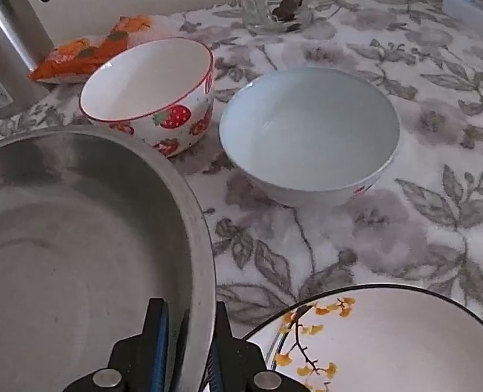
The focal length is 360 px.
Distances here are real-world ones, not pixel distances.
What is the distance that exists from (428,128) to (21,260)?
0.30 m

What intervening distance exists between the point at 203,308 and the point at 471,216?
0.674 ft

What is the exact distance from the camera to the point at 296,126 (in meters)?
0.25

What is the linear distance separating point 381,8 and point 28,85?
46.3 centimetres

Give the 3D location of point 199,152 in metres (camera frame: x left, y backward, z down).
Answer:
(0.034, -0.286, -0.035)

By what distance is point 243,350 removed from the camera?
0.09 meters

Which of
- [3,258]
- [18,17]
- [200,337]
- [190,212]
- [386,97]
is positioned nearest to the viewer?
[200,337]

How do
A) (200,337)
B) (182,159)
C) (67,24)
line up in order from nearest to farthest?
(200,337) < (182,159) < (67,24)

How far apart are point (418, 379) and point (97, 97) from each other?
310 millimetres

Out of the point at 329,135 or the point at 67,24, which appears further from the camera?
the point at 67,24

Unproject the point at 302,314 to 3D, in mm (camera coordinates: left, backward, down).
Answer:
(-32, -172, 59)

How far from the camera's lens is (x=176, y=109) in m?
0.24

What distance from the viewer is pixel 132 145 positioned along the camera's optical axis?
0.16 m

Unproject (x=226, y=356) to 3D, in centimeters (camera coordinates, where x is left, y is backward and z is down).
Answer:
(0.3, -8.7, 4.2)

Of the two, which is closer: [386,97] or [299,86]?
[386,97]

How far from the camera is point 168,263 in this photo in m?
0.14

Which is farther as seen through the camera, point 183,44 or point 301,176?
point 183,44

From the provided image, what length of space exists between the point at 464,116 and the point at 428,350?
0.21 m

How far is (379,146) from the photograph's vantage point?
0.704 ft

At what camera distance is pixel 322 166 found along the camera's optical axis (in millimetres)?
243

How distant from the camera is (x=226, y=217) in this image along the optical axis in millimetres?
244

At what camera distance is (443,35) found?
34.9cm
